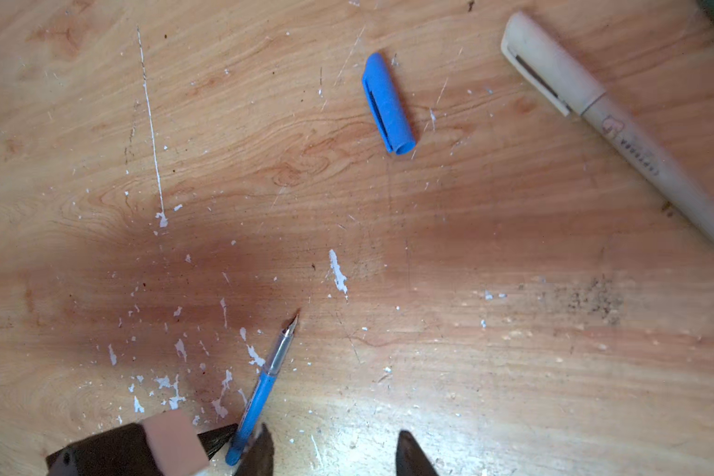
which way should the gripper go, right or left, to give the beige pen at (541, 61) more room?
left
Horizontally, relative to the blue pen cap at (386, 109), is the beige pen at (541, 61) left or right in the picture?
right
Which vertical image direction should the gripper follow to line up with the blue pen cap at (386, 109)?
up
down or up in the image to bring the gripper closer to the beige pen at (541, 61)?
up
